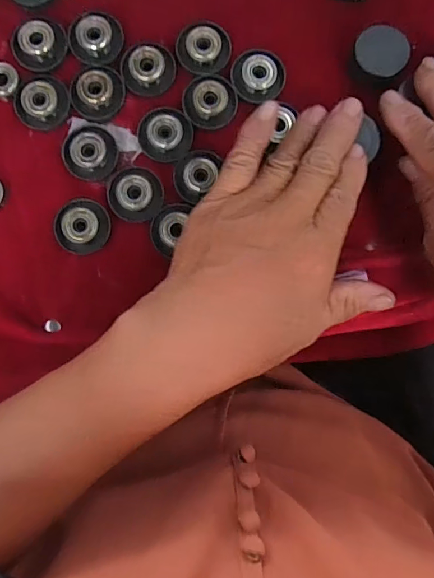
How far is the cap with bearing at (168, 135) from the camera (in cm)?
26.7
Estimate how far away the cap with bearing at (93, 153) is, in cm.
26.5
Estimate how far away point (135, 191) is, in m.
0.259
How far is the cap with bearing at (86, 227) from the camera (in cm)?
26.3
